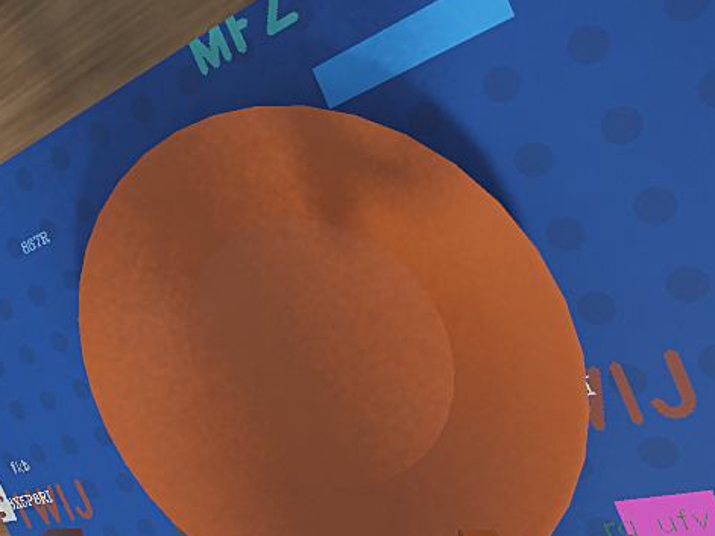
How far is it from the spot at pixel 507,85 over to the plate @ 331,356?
3.9 inches

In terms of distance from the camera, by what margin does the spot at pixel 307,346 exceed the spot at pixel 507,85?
1.5 inches

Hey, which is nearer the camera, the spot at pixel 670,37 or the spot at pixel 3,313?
the spot at pixel 670,37

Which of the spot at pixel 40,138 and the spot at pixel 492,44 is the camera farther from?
the spot at pixel 40,138

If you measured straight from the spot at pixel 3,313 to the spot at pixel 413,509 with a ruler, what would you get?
7.4 inches

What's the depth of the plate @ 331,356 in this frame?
8.8 inches

